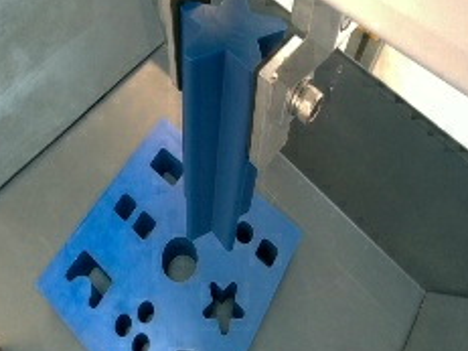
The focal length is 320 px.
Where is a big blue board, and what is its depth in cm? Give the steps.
Position in the image: (148, 303)
Edges: (88, 217), (248, 345)
Apparent size = √((248 - 88)² + (345 - 217)²) = 205 px
True size ≈ 22.4 cm
Depth = focal length × true size / apparent size = 320 × 22.4 / 205 = 35.0 cm
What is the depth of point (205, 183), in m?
0.157
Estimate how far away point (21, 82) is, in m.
0.468
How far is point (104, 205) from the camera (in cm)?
40.3
